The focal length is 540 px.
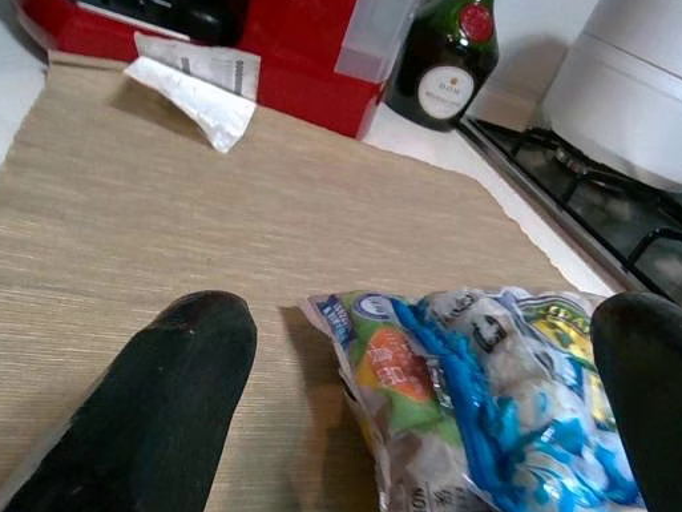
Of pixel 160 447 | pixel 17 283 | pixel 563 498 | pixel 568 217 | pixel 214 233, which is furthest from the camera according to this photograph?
pixel 568 217

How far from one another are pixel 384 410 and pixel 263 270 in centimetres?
9.2

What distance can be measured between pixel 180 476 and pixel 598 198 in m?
0.517

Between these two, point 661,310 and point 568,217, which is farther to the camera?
point 568,217

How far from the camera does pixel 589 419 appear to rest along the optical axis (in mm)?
143

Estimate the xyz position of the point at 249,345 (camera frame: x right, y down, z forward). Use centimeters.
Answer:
(-1.7, 1.6, 10.0)

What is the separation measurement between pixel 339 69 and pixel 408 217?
124mm

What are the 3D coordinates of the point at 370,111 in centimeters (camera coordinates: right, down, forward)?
(2.3, -11.1, 41.7)

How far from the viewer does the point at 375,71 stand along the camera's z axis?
386 millimetres

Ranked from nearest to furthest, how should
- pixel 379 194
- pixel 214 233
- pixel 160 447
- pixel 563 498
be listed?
pixel 160 447
pixel 563 498
pixel 214 233
pixel 379 194

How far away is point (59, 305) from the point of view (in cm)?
16.5

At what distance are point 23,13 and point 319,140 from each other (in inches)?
7.37

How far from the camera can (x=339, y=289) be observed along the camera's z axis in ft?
0.755

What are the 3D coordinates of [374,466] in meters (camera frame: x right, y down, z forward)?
(0.010, 0.061, 0.154)

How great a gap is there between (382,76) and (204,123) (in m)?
0.155

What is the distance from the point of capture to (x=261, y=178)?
288mm

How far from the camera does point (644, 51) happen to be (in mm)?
463

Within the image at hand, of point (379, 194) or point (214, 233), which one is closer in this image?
point (214, 233)

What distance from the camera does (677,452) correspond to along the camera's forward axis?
72 mm

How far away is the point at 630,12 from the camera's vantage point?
0.468 m

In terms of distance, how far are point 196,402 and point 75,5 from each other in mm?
319

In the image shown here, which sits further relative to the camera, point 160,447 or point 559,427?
point 559,427

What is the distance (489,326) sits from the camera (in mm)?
173
